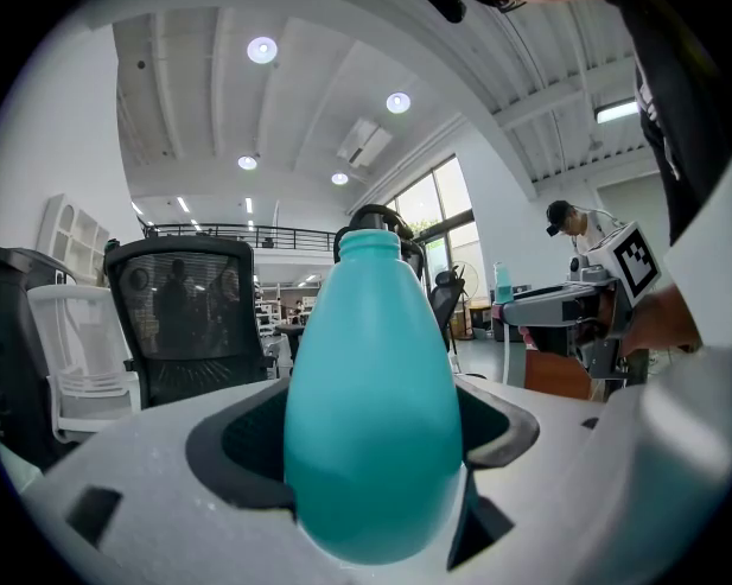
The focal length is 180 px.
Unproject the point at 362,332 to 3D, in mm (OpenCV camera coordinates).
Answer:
(-2, 17, 74)

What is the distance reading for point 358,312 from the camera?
0.257 ft

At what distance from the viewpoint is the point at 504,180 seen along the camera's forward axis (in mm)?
2614

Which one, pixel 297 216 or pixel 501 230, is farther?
pixel 297 216

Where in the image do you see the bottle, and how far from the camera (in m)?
(370, 405), 0.062 m

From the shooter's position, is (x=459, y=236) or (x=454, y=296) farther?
(x=459, y=236)

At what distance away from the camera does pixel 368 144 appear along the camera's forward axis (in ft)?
13.630

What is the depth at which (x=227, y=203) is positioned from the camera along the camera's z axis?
14.893ft

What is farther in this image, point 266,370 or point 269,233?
point 269,233

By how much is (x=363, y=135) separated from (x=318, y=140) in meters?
1.396

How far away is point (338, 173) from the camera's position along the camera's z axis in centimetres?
524.7

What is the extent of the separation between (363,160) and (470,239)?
157.72 inches

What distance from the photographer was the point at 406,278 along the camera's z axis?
0.092m

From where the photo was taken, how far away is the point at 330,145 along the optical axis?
441.9cm

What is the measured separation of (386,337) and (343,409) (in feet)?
0.111

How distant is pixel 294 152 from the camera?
4.490 metres

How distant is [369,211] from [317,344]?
2.188ft

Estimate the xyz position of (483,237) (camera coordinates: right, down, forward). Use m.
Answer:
(2.423, -1.131, 3.206)
